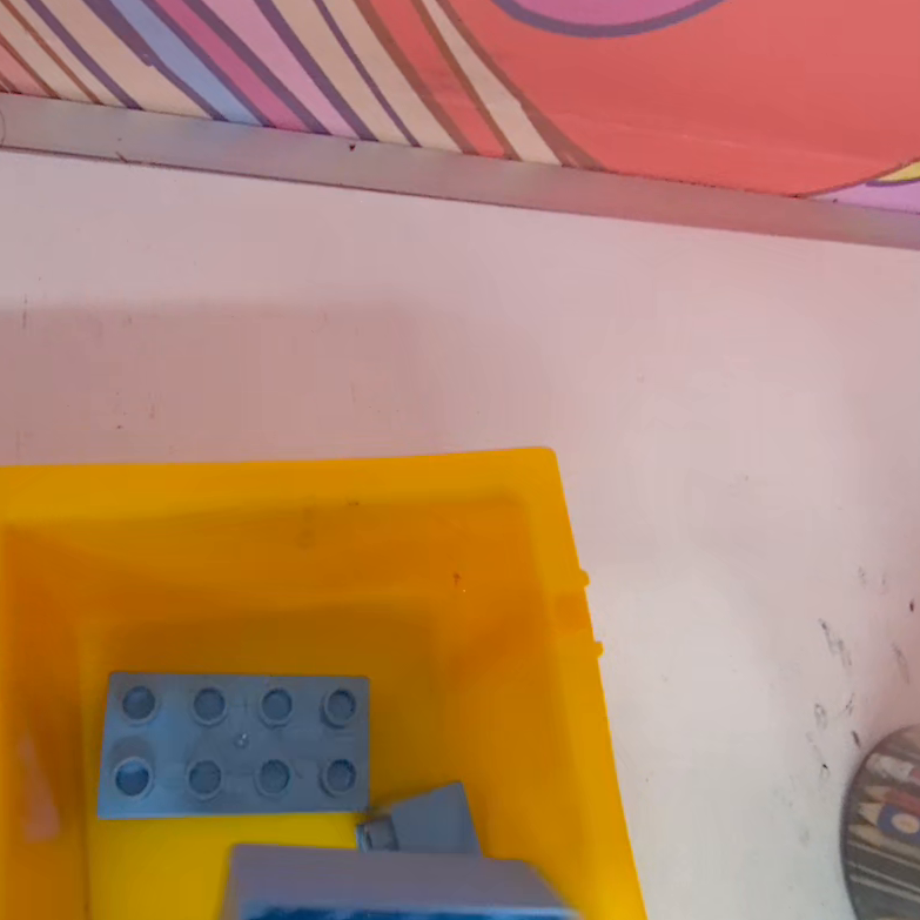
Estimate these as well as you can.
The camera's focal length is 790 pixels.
**Question:** Which way should the stud-up blue lego near (213, 744) slide to get farther from the centre of the photo, right or left?
**Answer:** Left.

**Question:** Should a centred tool travel towards or away from the right side of the frame to grab the stud-up blue lego near (213, 744)?
**Answer:** Away from.

